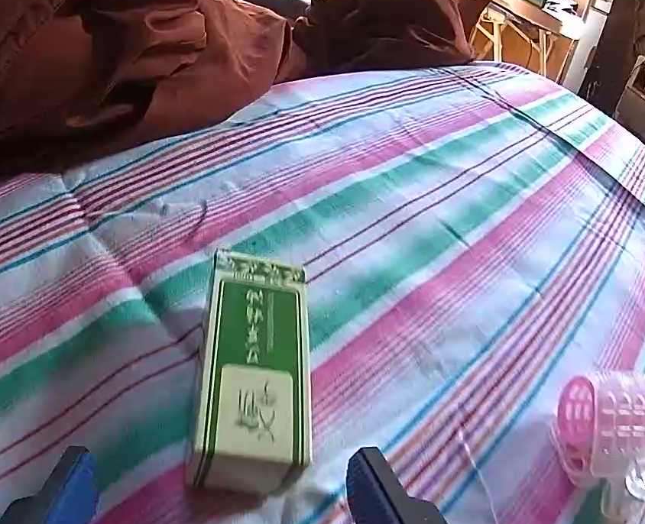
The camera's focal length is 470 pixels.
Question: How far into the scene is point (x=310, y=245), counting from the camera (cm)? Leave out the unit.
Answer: 20.7

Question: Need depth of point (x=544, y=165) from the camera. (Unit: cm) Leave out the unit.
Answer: 32.4

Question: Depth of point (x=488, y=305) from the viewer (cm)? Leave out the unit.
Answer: 20.6

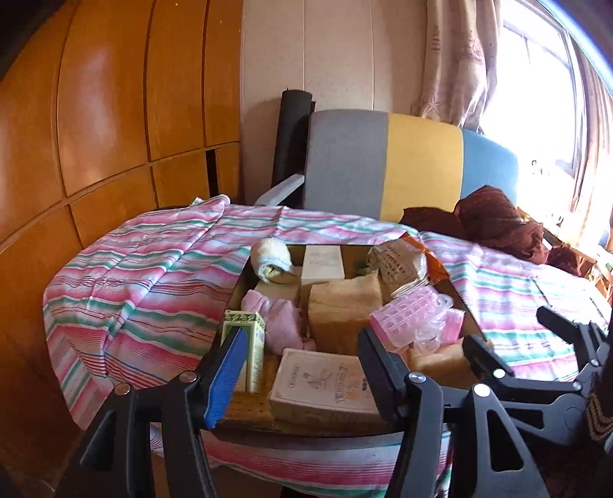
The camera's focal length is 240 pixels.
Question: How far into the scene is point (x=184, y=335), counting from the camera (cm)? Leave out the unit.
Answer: 25.9

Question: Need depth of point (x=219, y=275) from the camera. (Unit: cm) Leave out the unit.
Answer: 36.2

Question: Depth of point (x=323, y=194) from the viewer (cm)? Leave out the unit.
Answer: 107.3

